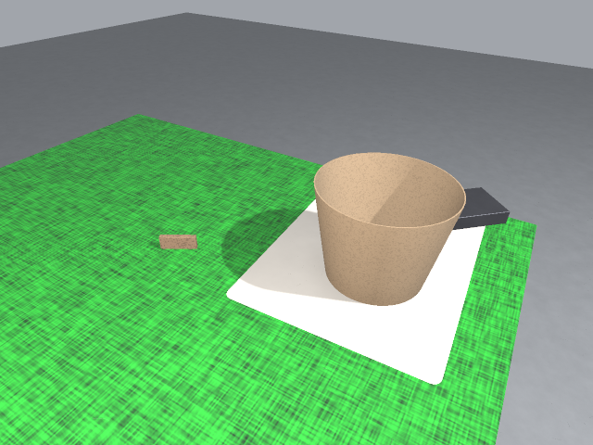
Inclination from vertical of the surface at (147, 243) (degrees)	90 deg
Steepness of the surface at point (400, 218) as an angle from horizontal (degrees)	81 deg
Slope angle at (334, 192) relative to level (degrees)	81 deg
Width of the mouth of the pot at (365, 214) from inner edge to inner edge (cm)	19.1 centimetres
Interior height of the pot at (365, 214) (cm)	14.3 centimetres
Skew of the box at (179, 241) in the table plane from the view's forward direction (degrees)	88 deg
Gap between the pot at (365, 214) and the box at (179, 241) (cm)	19.7 centimetres
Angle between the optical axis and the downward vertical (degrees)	55 deg
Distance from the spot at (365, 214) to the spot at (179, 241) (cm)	29.6 centimetres
